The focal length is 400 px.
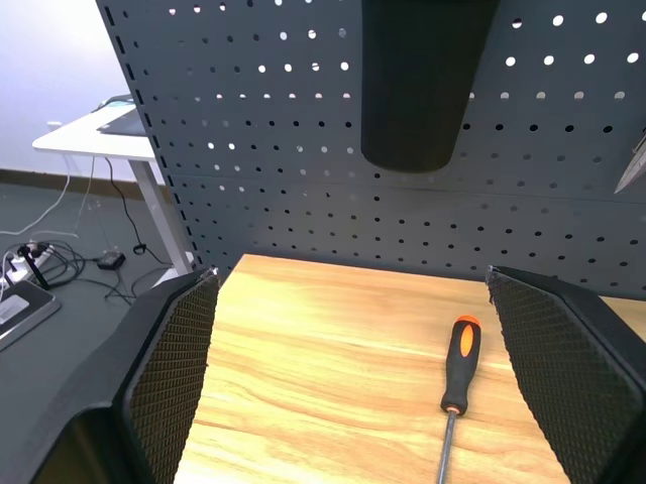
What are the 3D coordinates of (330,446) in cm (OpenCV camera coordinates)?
(0.7, 15.6, 30.0)

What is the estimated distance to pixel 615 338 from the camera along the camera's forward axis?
6.6cm

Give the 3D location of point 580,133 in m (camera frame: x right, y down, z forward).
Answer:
(0.198, -0.083, 0.301)

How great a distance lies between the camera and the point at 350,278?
43.3cm

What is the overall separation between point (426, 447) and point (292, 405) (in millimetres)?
111

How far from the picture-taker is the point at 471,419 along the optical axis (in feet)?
0.99

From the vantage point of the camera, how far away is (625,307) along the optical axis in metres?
0.35

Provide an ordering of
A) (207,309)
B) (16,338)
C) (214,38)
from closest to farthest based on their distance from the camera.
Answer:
(207,309)
(214,38)
(16,338)

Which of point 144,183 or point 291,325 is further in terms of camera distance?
point 144,183

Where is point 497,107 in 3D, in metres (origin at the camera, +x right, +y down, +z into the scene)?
(0.136, -0.105, 0.306)

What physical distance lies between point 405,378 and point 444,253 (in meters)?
0.15

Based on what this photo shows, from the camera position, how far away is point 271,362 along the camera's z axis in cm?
37.0

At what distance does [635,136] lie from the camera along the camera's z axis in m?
0.29

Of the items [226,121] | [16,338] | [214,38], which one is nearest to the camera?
[214,38]

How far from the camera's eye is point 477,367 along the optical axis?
0.34 metres

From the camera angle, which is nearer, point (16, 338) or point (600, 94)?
point (600, 94)

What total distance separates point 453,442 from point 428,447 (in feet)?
0.06

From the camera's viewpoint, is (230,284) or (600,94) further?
(230,284)

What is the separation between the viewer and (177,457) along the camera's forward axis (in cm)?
7.4

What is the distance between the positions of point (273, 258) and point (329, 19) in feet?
0.87

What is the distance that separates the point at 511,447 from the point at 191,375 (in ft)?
0.94

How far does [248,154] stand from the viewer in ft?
1.37

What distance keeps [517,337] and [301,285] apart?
1.153 feet
